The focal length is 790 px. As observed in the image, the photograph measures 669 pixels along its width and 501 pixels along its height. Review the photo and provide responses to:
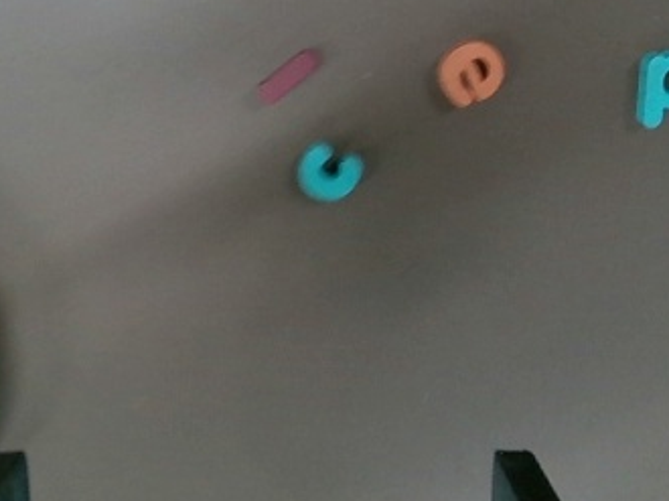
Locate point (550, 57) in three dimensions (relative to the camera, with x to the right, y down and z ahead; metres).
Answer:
(0.091, -0.081, 0.325)

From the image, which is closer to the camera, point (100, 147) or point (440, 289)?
point (100, 147)

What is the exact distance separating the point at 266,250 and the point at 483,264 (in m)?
0.099

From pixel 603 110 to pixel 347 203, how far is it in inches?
4.63

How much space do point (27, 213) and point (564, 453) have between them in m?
0.284

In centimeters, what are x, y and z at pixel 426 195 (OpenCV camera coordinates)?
(4.0, -2.4, 34.5)

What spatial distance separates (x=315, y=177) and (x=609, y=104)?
0.131 metres

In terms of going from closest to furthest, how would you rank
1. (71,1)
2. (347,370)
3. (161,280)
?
(71,1), (161,280), (347,370)

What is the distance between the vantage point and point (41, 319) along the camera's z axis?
0.348 meters

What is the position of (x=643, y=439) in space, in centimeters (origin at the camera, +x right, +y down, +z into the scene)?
(15.7, 9.5, 41.3)

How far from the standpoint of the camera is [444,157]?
339mm

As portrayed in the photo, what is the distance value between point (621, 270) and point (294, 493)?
192 millimetres

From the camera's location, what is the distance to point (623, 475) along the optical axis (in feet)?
1.380

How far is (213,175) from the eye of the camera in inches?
13.00

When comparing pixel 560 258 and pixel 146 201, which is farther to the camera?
pixel 560 258

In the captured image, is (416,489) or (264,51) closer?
(264,51)

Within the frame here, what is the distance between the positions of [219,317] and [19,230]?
95mm

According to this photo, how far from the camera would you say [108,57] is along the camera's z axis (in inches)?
12.02

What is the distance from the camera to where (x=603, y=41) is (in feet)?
1.066

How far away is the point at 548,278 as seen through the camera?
369 mm

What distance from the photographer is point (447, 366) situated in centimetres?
38.2

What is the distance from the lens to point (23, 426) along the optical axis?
1.214 feet

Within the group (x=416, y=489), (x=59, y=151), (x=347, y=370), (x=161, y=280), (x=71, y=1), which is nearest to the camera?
(x=71, y=1)
